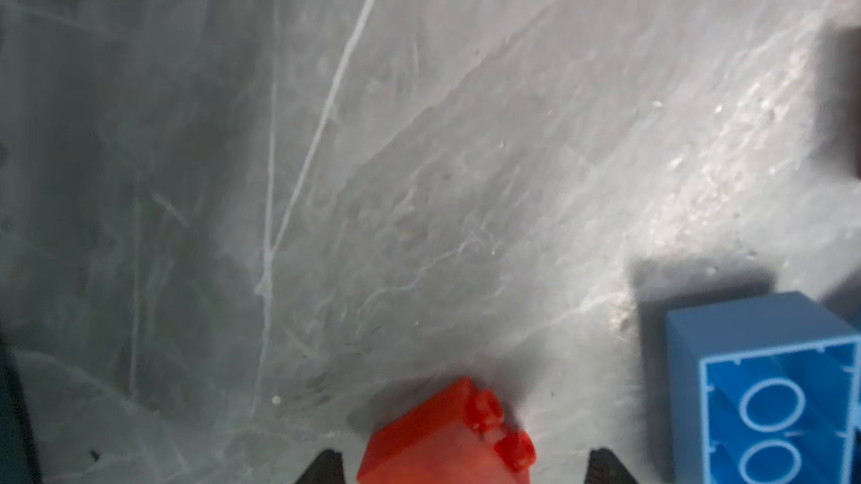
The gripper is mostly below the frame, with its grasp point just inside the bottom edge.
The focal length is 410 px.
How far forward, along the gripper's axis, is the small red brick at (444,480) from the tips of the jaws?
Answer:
1.1 centimeters
